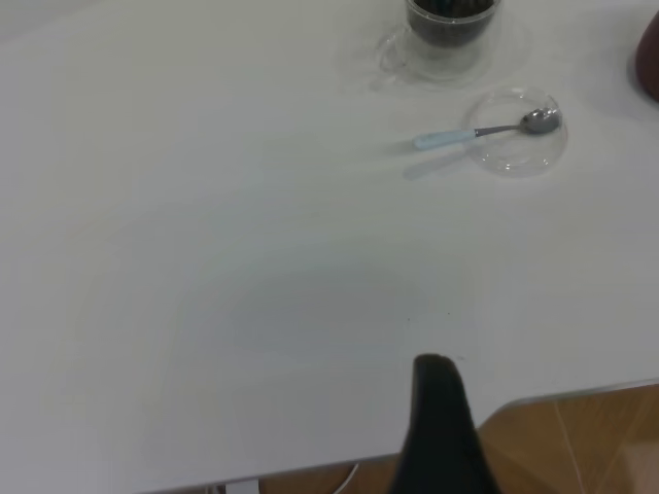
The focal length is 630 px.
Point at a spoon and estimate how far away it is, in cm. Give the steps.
Pixel: (543, 120)
Edges: (414, 142), (561, 118)
Span in pixels = sqrt((561 - 414)^2 + (142 - 118)^2) = 149 px
Real span: about 13.1 cm
Depth = focal length * real span / span in pixels = 630 * 13.1 / 149 = 55.4 cm
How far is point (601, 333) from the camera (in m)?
0.48
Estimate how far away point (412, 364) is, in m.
0.47
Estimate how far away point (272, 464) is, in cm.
44.9
